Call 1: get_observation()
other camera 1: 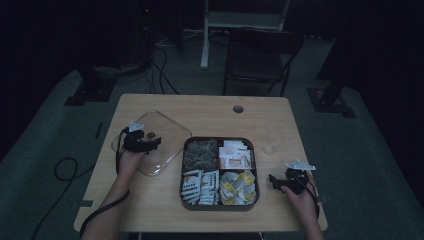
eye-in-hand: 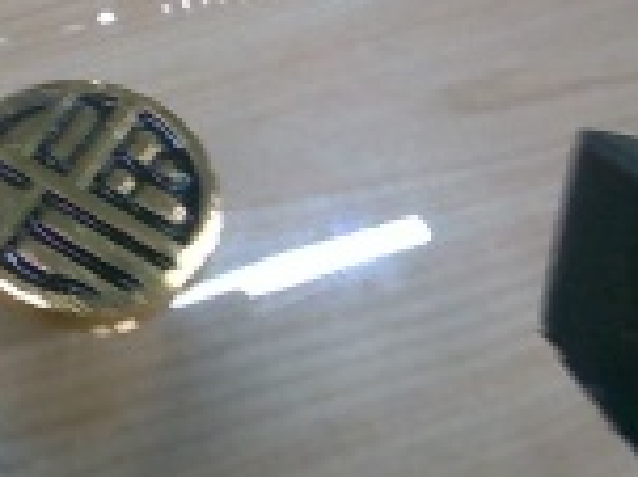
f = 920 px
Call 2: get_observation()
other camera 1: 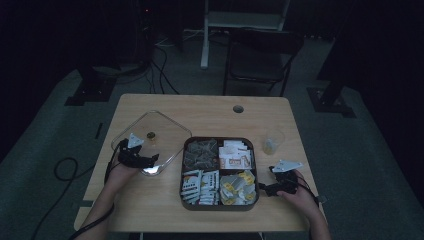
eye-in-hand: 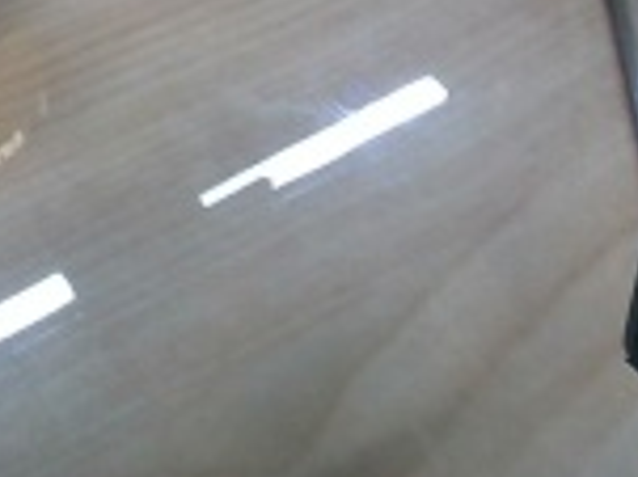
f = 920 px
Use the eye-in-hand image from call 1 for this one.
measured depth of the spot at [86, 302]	101 mm
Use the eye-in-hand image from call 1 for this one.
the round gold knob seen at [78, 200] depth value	106 mm
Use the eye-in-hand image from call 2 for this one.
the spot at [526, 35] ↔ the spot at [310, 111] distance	43 mm
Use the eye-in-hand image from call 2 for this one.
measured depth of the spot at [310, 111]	160 mm
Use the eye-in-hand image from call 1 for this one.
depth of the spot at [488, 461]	144 mm
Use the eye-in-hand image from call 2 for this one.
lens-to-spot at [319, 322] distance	143 mm
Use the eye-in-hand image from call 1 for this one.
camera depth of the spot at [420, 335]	151 mm
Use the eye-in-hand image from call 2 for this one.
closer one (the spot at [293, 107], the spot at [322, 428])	the spot at [322, 428]
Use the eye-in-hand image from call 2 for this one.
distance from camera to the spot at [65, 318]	137 mm
